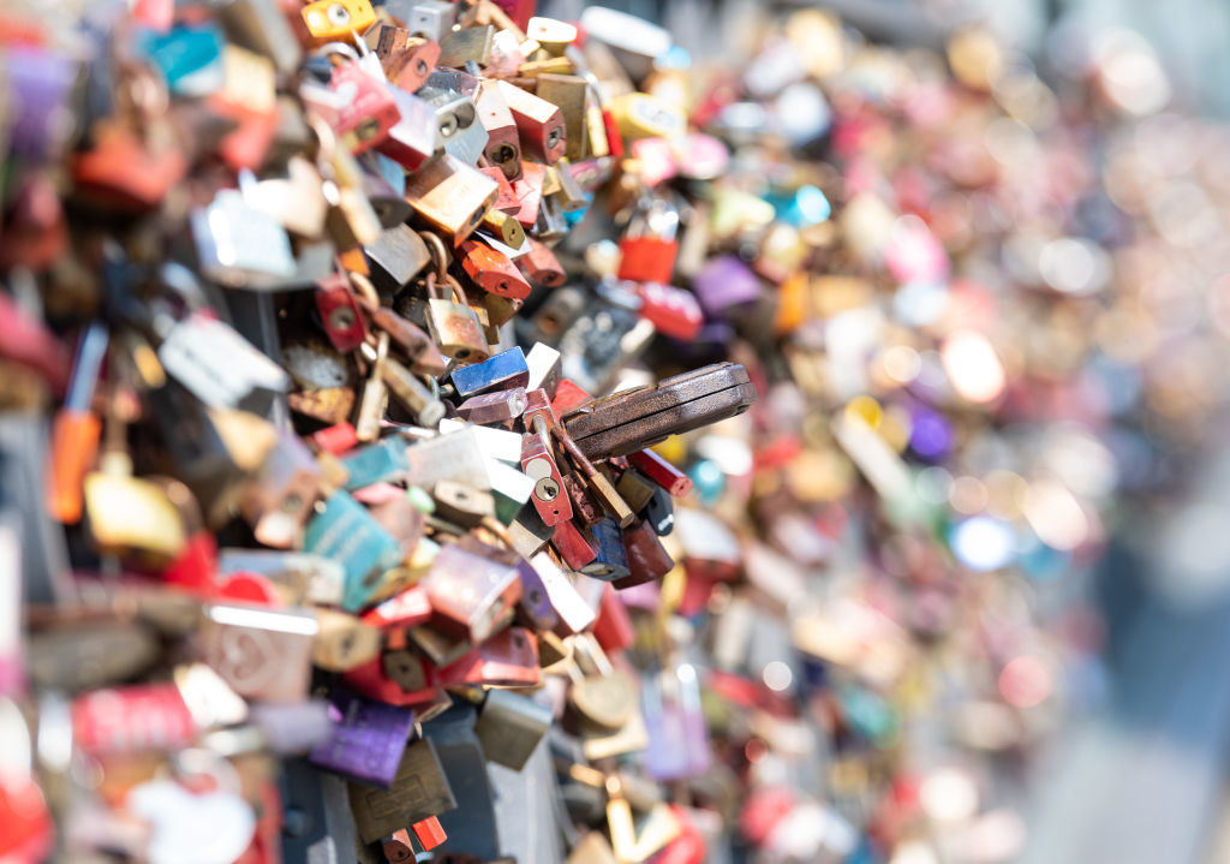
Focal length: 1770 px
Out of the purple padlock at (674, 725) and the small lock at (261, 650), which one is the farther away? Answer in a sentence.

The purple padlock is more distant.

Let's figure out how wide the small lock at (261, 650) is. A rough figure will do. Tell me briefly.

Close to 4 centimeters.

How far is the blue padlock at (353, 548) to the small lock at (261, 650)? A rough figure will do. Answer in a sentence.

I'd say 6 centimeters.

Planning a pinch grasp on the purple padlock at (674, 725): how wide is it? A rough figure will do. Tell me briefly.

roughly 3 centimeters

